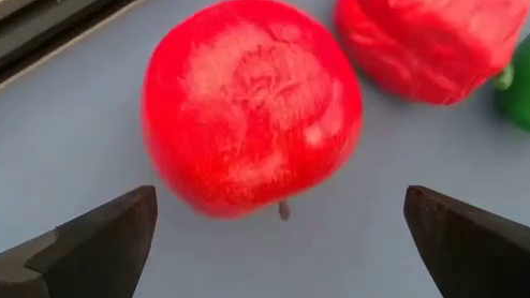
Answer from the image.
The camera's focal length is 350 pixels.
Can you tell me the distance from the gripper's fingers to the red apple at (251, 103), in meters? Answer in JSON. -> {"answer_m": 0.033}
